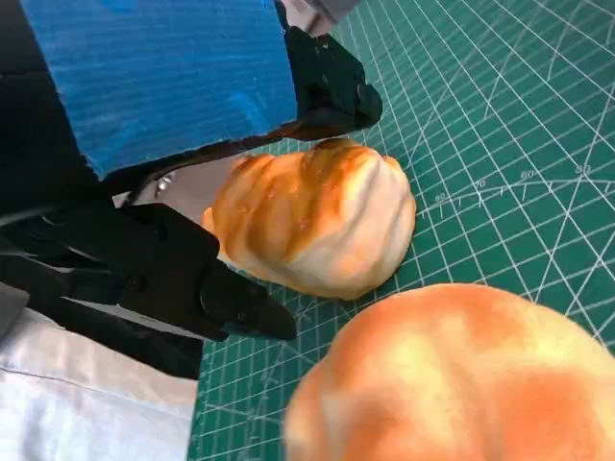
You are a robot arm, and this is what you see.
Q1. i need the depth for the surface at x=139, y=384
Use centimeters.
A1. 39.8 centimeters

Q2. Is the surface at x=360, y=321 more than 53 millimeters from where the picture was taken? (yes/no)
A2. yes

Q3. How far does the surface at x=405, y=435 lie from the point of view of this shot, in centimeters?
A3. 6.2 centimeters

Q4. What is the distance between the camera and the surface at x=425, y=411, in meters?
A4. 0.064 meters

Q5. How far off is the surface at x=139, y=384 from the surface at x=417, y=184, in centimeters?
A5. 37.2 centimeters

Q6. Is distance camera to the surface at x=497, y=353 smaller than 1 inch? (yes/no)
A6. no

